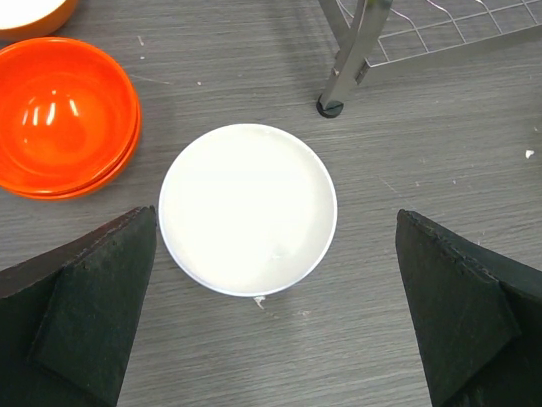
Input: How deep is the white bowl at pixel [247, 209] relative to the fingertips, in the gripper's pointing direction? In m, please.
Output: About 0.084 meters.
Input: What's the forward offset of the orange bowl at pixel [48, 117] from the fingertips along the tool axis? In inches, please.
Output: 5.7 inches more.
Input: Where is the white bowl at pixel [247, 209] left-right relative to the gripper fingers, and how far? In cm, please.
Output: Roughly 2.1 centimeters left for the white bowl at pixel [247, 209].
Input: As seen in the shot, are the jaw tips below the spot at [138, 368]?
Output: No.
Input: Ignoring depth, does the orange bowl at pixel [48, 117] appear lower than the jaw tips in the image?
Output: No.
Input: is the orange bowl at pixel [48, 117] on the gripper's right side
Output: no
